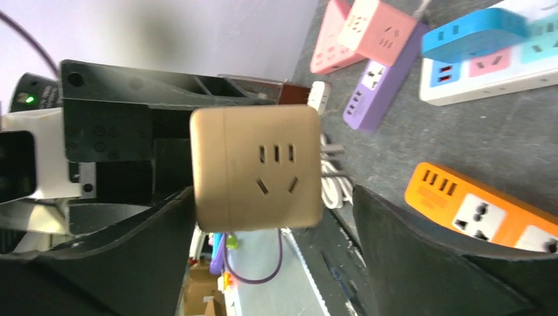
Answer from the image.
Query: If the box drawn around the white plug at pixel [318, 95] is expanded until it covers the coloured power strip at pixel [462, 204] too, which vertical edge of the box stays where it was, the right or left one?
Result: left
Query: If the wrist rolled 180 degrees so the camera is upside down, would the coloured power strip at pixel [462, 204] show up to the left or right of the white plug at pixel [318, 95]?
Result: left
